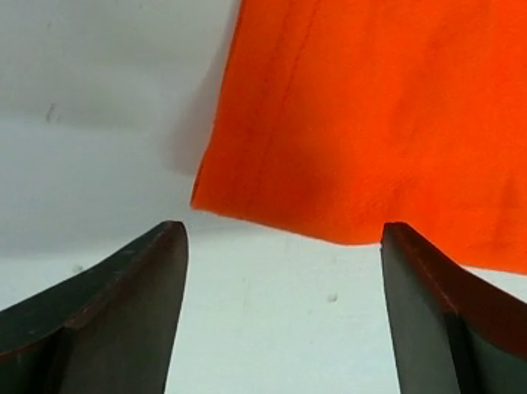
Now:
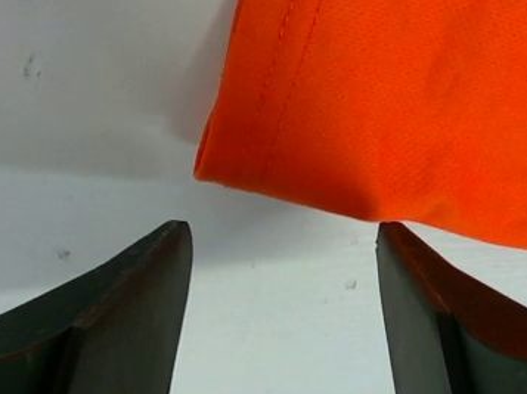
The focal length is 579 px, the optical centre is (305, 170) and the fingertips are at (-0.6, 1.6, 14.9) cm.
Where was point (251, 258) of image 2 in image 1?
[242, 264]
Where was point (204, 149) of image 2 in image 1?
[200, 180]
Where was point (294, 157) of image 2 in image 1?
[278, 186]
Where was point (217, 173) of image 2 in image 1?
[210, 202]
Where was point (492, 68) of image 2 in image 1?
[451, 112]
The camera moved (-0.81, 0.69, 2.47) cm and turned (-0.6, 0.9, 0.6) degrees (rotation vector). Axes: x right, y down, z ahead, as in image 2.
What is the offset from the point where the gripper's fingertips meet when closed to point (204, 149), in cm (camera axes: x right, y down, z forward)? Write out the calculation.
In image 1: (200, 180)
Lens distortion: small
Corrected for the turn = (200, 180) rotated by (0.6, -0.9, -0.6) degrees = (191, 175)
Parallax in y = 175 - 149 = 26 px
Pixels from centre = 175 - 170 = 5 px
Depth = (focal length * move down - pixels from centre * move ahead) / parallax = (579 * 0.69 - 5 * 2.47) / 26 = (399.51 - 12.35) / 26 = 387.16 / 26 = 14.9 cm
Right of the camera = (x - centre x) * depth / focal length = (204 - 305) * 14.9 / 579 = -2.6 cm
Down from the camera = (y - centre y) * depth / focal length = (149 - 170) * 14.9 / 579 = -0.5 cm
Offset = (right, down, depth) - fingertips = (-2.6, -0.5, 14.9) - (-0.6, 1.6, 14.9) = (-2.0, -2.1, 0.0) cm
Between the fingers? no
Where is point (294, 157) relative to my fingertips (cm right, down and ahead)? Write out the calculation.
In image 1: (278, 186)
Lens distortion: small
Corrected for the turn = (278, 186) rotated by (0.6, -0.9, -0.6) degrees = (269, 180)
Parallax in x = 269 - 294 = -25 px
Pixels from centre = 269 - 305 = -36 px
Depth = (focal length * move right - pixels from centre * move ahead) / parallax = (579 * (-0.81) - (-36) * 2.47) / (-25) = (-468.99 - (-88.92)) / (-25) = -380.07 / (-25) = 15.2 cm
Right of the camera = (x - centre x) * depth / focal length = (294 - 305) * 15.2 / 579 = -0.3 cm
Down from the camera = (y - centre y) * depth / focal length = (157 - 170) * 15.2 / 579 = -0.3 cm
Offset = (right, down, depth) - fingertips = (-0.3, -0.3, 15.2) - (-0.6, 1.6, 14.9) = (0.3, -1.9, 0.3) cm
Between the fingers? no
